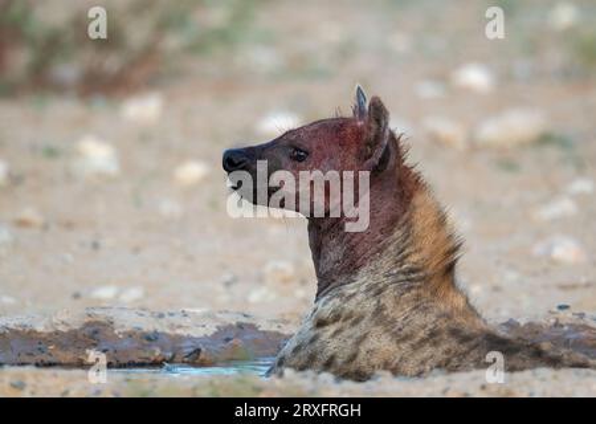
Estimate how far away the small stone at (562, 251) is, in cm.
907.8
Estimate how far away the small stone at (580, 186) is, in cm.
1075.8
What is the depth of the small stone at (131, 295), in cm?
828.1
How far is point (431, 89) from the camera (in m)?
13.89
